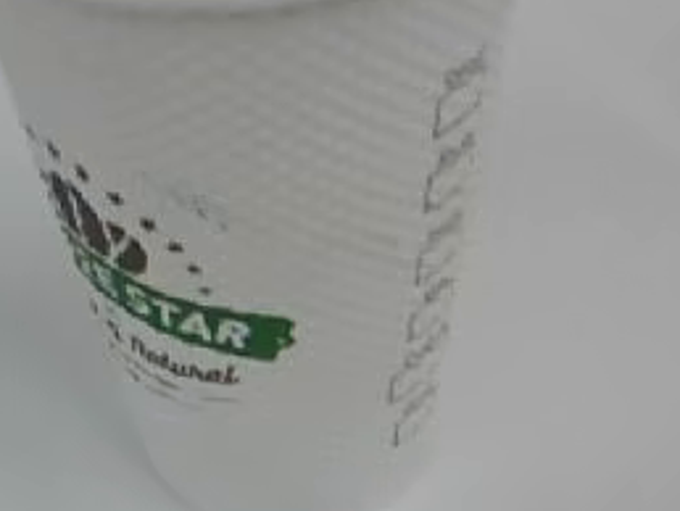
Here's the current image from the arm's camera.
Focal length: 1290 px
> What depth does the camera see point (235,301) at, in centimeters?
roughly 19cm
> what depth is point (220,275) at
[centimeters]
roughly 18cm
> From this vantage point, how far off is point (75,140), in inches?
roughly 7in
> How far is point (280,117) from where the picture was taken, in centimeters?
roughly 16cm
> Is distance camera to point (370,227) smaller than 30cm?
yes
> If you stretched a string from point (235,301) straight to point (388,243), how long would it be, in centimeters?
roughly 2cm
